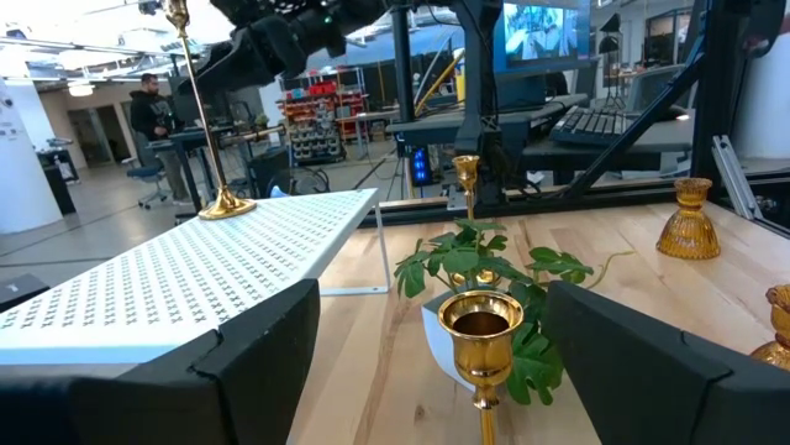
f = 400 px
Which way must you shift to be aligned with the brass candle stick holder @ x=228, y=205: left or right? Tell me briefly.
Answer:
Left, no doubt.
From the camera, how far is the stemmed holder @ x=772, y=352? Tell me briefly.
Answer:
Estimated at 26.2 centimeters.
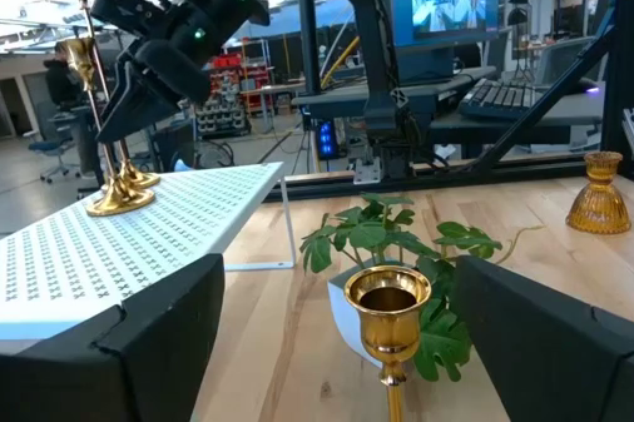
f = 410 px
Which way must you shift to be aligned with the stemmed holder @ x=123, y=198: left or right? Tell me briefly.
Answer:
Left, no doubt.
From the camera, how far is the stemmed holder @ x=123, y=198? Tell me briefly.
Answer:
Estimated at 42.5 centimeters.
